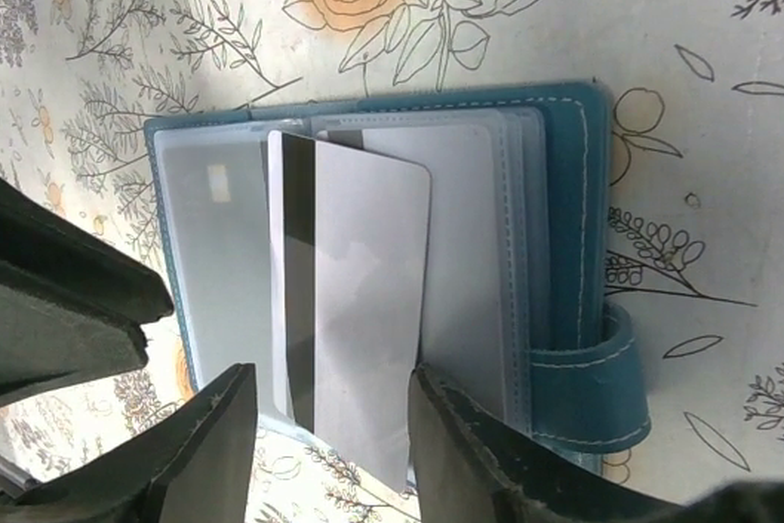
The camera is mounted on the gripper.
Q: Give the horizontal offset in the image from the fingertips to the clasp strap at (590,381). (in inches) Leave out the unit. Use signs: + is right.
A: 1.9
